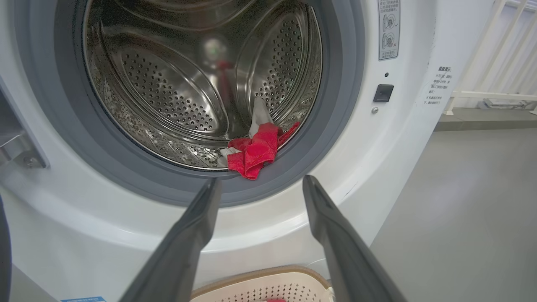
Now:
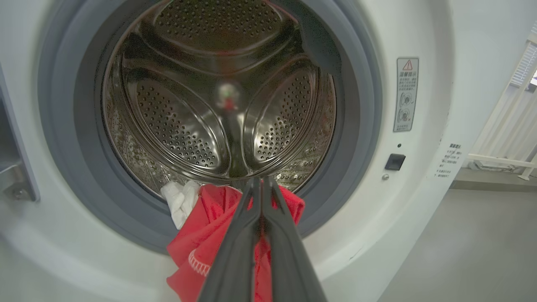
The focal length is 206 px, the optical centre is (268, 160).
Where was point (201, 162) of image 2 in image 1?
[200, 126]
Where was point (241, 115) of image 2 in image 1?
[231, 72]
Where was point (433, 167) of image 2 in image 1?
[422, 93]
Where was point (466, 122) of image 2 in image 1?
[453, 39]
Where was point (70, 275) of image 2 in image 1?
[94, 233]
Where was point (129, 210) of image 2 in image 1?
[133, 168]
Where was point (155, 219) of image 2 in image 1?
[159, 176]
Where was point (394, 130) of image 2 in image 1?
[380, 58]
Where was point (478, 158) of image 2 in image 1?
[487, 96]
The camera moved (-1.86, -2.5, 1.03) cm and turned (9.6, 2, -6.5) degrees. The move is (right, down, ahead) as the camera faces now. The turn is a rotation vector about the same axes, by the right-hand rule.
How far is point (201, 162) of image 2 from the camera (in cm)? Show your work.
Same point in image 1: (200, 126)
Lens distortion: small
With the camera's turn undone = (200, 126) rotated by (-9.6, -2, 6.5) degrees = (195, 153)
Parallax in y = 153 − 162 = -9 px, too small to triangulate
Estimated depth ≈ 54.3 cm
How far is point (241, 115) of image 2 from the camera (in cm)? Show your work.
Same point in image 1: (231, 72)
Lens distortion: small
With the camera's turn undone = (231, 72) rotated by (-9.6, -2, 6.5) degrees = (234, 106)
Parallax in y = 106 − 115 = -9 px, too small to triangulate
Estimated depth ≈ 52.6 cm
